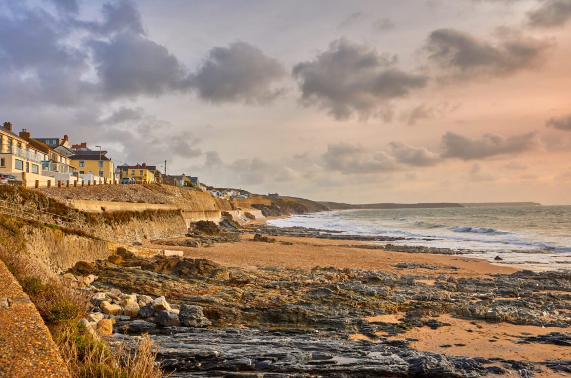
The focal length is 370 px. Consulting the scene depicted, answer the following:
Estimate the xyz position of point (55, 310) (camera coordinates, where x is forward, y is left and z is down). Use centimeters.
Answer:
(737, 456, 240)

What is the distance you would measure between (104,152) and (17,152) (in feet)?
98.7

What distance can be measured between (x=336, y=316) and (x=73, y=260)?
12503 millimetres

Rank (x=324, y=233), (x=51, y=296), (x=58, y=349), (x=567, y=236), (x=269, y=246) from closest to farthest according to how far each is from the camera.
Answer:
(x=58, y=349) < (x=51, y=296) < (x=269, y=246) < (x=567, y=236) < (x=324, y=233)

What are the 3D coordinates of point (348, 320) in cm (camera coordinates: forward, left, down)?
(1205, -204, 424)

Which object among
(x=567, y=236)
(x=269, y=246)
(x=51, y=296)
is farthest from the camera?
(x=567, y=236)

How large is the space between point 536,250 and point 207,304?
109 feet

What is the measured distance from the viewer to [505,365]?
8.66m

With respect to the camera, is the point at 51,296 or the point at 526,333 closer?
the point at 51,296

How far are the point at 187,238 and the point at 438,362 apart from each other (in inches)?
1175

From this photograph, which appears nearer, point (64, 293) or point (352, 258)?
point (64, 293)

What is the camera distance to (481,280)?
65.1 ft

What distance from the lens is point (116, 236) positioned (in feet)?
87.0

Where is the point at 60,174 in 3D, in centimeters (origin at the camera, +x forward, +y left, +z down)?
(4153, 2511, -162)

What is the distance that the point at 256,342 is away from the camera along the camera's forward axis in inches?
358

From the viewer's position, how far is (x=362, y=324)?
11.8 metres

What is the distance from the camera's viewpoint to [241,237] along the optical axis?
43625 millimetres

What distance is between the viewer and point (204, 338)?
9.30 meters

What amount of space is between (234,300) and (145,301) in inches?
125

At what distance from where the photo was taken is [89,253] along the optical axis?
18.5 metres

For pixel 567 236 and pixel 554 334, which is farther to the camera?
pixel 567 236

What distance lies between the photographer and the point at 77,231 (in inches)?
730

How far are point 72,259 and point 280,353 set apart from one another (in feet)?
43.0
